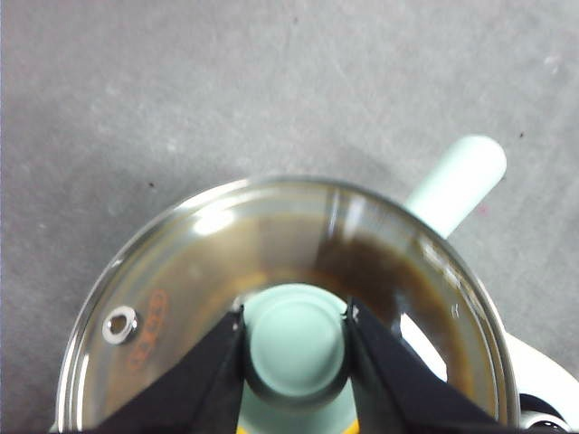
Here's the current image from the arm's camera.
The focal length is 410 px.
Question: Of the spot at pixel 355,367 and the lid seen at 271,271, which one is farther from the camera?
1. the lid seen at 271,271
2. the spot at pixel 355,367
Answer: 1. the lid seen at 271,271

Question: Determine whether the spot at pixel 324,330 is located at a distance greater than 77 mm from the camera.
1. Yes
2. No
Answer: 1. Yes

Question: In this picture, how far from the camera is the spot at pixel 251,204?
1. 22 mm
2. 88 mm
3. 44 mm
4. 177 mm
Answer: 4. 177 mm

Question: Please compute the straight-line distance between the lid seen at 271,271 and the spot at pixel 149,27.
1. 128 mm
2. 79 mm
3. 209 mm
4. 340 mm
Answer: 4. 340 mm

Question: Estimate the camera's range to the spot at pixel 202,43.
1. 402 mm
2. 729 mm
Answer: 1. 402 mm

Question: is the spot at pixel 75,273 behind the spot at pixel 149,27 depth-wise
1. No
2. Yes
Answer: 1. No

